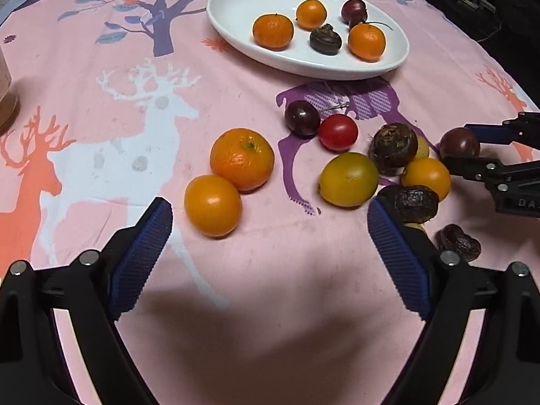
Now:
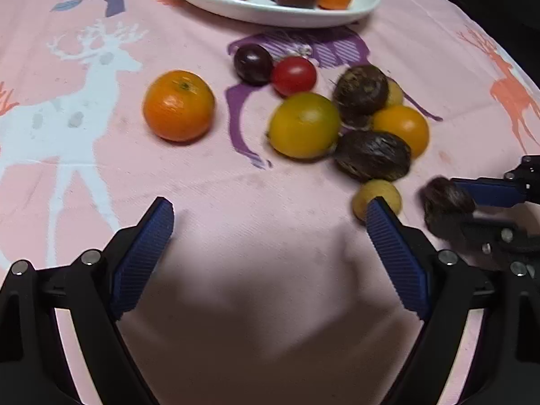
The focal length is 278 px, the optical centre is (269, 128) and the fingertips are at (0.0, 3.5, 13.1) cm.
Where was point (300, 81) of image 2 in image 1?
[344, 138]
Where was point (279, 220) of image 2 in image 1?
[326, 258]
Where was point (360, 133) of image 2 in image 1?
[395, 187]
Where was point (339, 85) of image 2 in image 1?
[375, 139]
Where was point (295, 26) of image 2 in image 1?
[335, 79]
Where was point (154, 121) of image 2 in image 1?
[223, 174]
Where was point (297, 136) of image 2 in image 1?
[344, 190]
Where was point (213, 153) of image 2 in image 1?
[272, 201]
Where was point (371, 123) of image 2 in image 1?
[401, 174]
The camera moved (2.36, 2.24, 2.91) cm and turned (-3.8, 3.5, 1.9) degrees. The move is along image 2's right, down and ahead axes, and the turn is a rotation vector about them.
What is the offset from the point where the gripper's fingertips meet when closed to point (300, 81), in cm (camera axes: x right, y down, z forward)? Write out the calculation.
Match in image 1: (344, 138)
Lens distortion: small
Without the rotation = (344, 138) rotated by (3.8, -3.5, -1.9) degrees = (326, 117)
Disparity in y = 117 - 81 = 36 px
Pixels from centre = 117 - 128 = -11 px
Depth = (focal length * move down - pixels from centre * move ahead) / disparity = (278 * 2.24 - (-11) * 2.91) / 36 = (622.72 - (-32.01)) / 36 = 654.73 / 36 = 18.2 cm
Right of the camera = (x - centre x) * depth / focal length = (300 - 269) * 18.2 / 278 = 2.0 cm
Down from the camera = (y - centre y) * depth / focal length = (81 - 128) * 18.2 / 278 = -3.1 cm
Offset = (right, down, depth) - fingertips = (2.0, -3.1, 18.2) - (0.0, 3.5, 13.1) = (2.0, -6.6, 5.1) cm
If I closed now, would that point be between the fingertips? no
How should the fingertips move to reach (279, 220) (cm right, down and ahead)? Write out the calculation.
Match in image 1: (326, 258)
Lens distortion: too large to triangulate
Depth by eye ≈ 13.5 cm
Right of the camera ≈ 0.5 cm
Down from the camera ≈ 4.7 cm
Offset = (right, down, depth) - fingertips = (0.5, 4.7, 13.5) - (0.0, 3.5, 13.1) = (0.5, 1.2, 0.4) cm
If I closed now, would that point be between the fingertips? maybe
